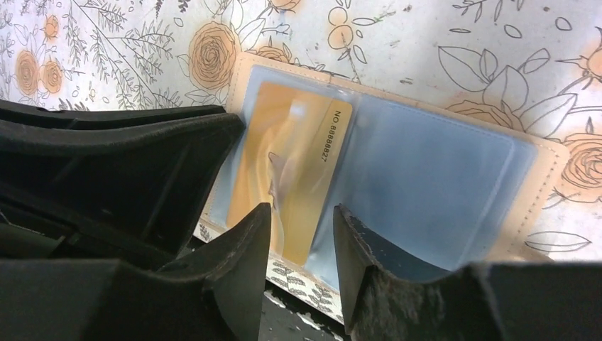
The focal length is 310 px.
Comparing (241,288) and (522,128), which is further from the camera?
(522,128)

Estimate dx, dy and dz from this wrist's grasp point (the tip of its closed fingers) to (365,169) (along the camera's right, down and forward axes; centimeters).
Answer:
(3.1, -2.1, 0.0)

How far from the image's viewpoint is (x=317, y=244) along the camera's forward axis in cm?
16.5

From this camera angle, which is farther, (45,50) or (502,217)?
(45,50)

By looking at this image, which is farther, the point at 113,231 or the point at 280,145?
the point at 280,145

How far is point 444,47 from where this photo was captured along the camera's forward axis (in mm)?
130

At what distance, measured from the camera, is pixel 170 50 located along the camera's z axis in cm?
19.6

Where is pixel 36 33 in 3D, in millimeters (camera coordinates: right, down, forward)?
(-228, -120, 259)

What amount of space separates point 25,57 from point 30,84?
0.023 m

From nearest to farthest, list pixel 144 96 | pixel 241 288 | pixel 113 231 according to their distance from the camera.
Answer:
pixel 241 288 < pixel 113 231 < pixel 144 96

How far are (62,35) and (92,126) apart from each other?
18.2 centimetres

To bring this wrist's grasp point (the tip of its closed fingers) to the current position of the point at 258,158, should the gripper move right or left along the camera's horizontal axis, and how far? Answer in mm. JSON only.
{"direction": "left", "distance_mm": 25}

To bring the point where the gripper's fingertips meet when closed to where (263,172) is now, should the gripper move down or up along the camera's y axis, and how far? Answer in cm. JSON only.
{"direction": "up", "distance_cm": 1.9}

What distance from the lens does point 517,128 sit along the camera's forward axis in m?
0.122

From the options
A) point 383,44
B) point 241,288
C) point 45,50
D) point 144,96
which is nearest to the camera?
point 241,288

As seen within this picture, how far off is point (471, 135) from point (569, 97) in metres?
0.035

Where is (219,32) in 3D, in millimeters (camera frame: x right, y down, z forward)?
(-50, -83, 179)

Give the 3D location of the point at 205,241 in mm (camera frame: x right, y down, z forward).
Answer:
(-64, 44, 201)

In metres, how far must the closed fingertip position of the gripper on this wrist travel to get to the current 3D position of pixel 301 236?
0.025

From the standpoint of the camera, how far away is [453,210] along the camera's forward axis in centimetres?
13.4

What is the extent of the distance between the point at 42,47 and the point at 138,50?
0.120 metres

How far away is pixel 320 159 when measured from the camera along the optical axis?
0.519 ft

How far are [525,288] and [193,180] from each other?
0.467 feet

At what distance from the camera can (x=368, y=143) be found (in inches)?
5.80

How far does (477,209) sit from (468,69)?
0.059m

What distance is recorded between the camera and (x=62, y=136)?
99 millimetres

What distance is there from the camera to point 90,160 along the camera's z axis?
0.106 meters
